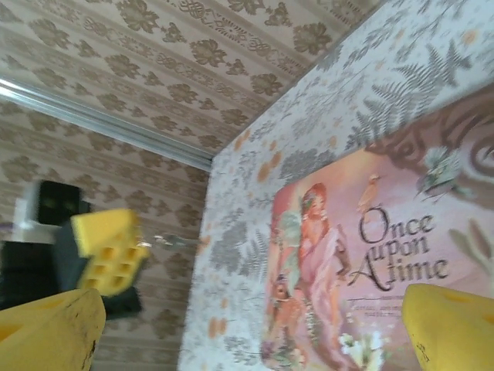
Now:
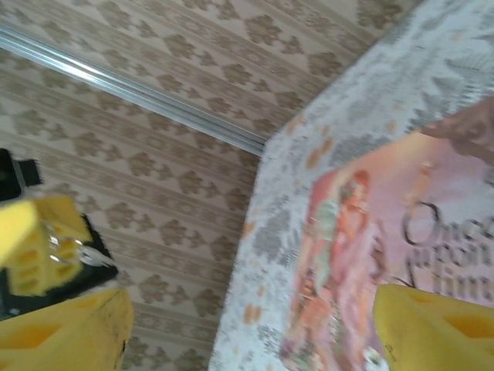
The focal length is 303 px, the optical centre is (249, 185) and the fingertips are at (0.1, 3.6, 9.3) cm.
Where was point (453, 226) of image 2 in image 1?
[399, 225]
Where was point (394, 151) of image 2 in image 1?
[344, 165]
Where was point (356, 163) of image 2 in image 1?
[312, 177]
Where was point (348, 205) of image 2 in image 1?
[310, 215]
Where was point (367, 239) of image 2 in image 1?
[331, 243]
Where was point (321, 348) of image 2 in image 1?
[300, 343]
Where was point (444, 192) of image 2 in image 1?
[389, 198]
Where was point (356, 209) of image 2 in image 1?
[317, 218]
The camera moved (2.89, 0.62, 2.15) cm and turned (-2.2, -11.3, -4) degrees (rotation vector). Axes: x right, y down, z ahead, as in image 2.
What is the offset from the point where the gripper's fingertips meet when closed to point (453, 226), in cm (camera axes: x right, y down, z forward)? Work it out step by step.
Match in image 1: (399, 225)
Lens distortion: small
With the camera's turn undone = (399, 225) rotated by (2.2, 11.3, 4) degrees = (478, 231)
Parallax in x = 478 - 453 = 25 px
Pixels from centre = 478 - 249 = 229 px
Depth = (focal length * move right - pixels from centre * move ahead) / parallax = (303 * 2.89 - 229 * 2.15) / 25 = (875.67 - 492.35) / 25 = 383.32 / 25 = 15.3 cm
Right of the camera = (x - centre x) * depth / focal length = (453 - 249) * 15.3 / 303 = 10.3 cm
Down from the camera = (y - centre y) * depth / focal length = (226 - 185) * 15.3 / 303 = 2.1 cm
From the fingertips = (right, down, depth) - fingertips = (10.3, 2.1, 15.3) - (0.1, 3.6, 9.3) = (10.2, -1.5, 6.0) cm
If I closed now, would that point be between the fingertips? no
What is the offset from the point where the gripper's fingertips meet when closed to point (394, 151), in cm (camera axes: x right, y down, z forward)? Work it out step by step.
Match in image 1: (344, 165)
Lens distortion: small
With the camera's turn undone = (344, 165) rotated by (2.2, 11.3, 4) degrees = (417, 160)
Parallax in x = 417 - 394 = 23 px
Pixels from centre = 417 - 249 = 168 px
Depth = (focal length * move right - pixels from centre * move ahead) / parallax = (303 * 2.89 - 168 * 2.15) / 23 = (875.67 - 361.2) / 23 = 514.47 / 23 = 22.4 cm
Right of the camera: about 10.9 cm
Down from the camera: about -2.5 cm
From the fingertips = (right, down, depth) - fingertips = (10.9, -2.5, 22.4) - (0.1, 3.6, 9.3) = (10.8, -6.1, 13.1) cm
If I closed now, would that point be between the fingertips? no
